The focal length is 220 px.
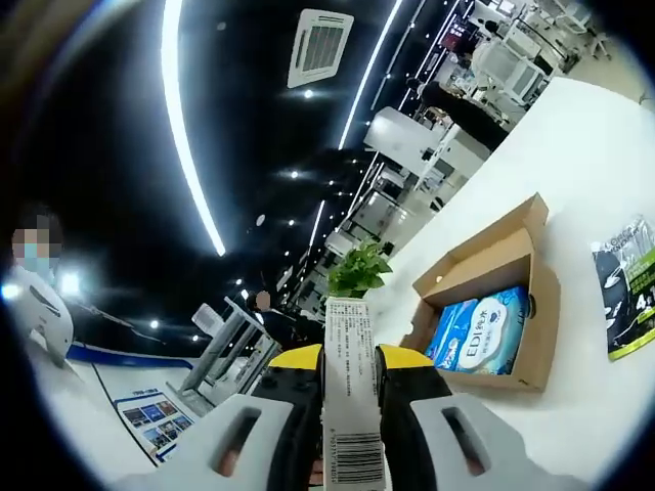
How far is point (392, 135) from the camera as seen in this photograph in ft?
16.28

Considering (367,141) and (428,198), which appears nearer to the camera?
(428,198)

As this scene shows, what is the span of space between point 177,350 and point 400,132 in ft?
22.99

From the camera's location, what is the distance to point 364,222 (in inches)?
217.85

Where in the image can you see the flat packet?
(626, 286)

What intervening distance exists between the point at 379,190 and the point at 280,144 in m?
3.15

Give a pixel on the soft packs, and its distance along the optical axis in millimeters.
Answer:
(481, 332), 243 millimeters

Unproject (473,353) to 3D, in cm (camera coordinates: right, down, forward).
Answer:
(17.7, 14.2, 23.4)

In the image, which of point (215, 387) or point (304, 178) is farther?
point (304, 178)

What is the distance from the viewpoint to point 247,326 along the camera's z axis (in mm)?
3306

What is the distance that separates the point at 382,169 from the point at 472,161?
3.20m

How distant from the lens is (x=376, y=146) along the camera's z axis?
5291 millimetres

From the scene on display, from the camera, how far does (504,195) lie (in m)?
0.48

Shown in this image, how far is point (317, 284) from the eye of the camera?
18.161 feet

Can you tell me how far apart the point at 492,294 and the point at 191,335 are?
4469 millimetres

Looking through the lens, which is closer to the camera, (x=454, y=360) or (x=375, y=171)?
(x=454, y=360)

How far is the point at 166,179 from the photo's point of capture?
1.54 m

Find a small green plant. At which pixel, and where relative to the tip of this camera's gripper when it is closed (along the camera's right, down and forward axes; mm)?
(360, 271), offset (56, 34, 773)

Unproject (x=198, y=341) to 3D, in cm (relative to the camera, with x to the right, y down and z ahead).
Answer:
(-288.6, 178.6, 323.1)

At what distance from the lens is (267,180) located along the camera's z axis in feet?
9.90
